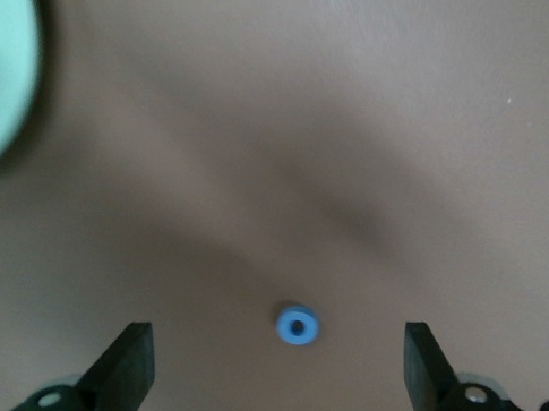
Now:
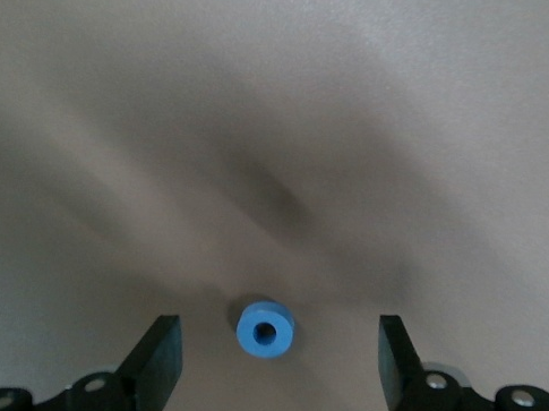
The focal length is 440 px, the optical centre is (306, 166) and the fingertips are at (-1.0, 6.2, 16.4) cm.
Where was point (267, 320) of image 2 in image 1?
[298, 318]
